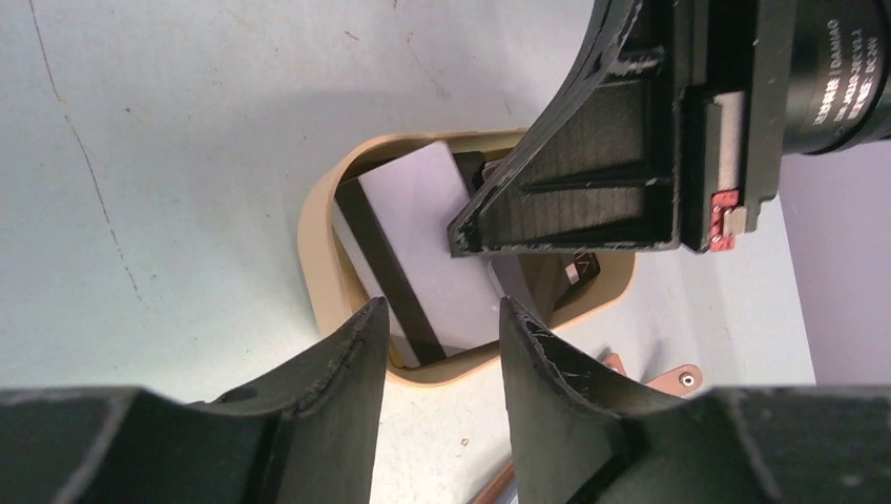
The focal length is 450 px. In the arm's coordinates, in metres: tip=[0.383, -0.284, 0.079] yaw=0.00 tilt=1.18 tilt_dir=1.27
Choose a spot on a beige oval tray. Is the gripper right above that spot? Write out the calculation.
Beige oval tray: pixel (338, 296)
Where the gripper would land: (353, 317)
Error right in the picture ≈ -0.025 m
Error up in the picture ≈ 0.004 m
Picture right, in the arm's axes = (cos(yaw), sin(yaw)) = (cos(0.00), sin(0.00)) = (1.000, 0.000)
Picture up, in the arm's axes = (-sin(yaw), cos(yaw)) = (0.000, 1.000)
Move = error right * picture right + error up * picture up = -0.025 * (1.000, 0.000) + 0.004 * (0.000, 1.000) = (-0.025, 0.004) m
New position = tip + move = (0.383, -0.284) + (-0.025, 0.004) = (0.358, -0.280) m
Length of the move = sqrt((-0.025)^2 + 0.004^2) = 0.025 m
Lined up (within 0.02 m)? 0.025 >= 0.02, so no
